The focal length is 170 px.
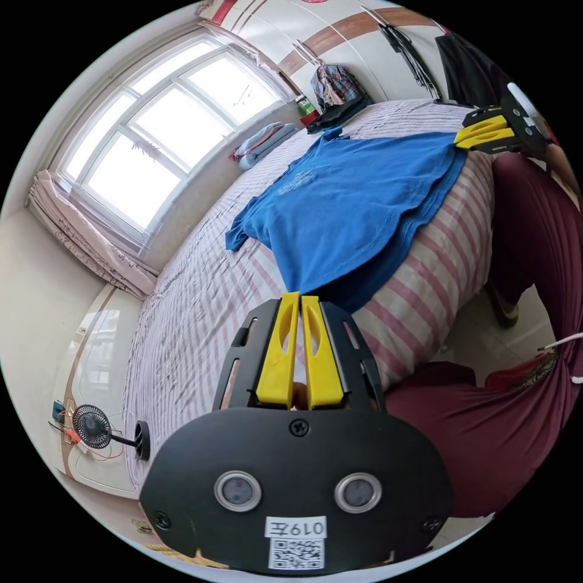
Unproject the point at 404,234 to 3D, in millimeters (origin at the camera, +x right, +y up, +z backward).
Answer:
(184, 103, -239)

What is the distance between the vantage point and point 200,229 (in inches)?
65.46

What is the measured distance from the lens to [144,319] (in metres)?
1.540

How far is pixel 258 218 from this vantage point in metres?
0.650

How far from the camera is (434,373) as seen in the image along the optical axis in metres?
0.217

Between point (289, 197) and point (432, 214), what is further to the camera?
point (289, 197)

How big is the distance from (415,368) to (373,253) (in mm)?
222

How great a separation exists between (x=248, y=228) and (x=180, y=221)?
2.359 meters

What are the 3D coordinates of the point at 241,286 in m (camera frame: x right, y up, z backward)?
(-0.164, 0.031, -0.523)

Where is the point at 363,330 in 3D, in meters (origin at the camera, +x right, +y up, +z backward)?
(0.109, -0.053, -0.252)

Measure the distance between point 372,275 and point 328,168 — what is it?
1.741 feet

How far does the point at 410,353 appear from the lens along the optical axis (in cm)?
23.1

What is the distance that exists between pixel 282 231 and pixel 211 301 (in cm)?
37.3

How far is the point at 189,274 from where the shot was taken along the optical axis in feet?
3.402

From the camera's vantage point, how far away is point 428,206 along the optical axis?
231 millimetres

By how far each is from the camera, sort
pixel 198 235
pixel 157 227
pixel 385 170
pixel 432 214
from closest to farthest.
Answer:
pixel 432 214 < pixel 385 170 < pixel 198 235 < pixel 157 227

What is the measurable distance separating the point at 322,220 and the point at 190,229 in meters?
2.689

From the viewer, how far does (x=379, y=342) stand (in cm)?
23.7

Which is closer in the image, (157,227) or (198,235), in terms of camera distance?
(198,235)

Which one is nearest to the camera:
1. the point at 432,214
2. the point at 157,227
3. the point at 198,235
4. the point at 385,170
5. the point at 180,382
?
the point at 432,214

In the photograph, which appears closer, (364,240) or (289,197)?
(364,240)

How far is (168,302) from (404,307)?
55.94 inches

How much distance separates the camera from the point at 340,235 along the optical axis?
340 mm
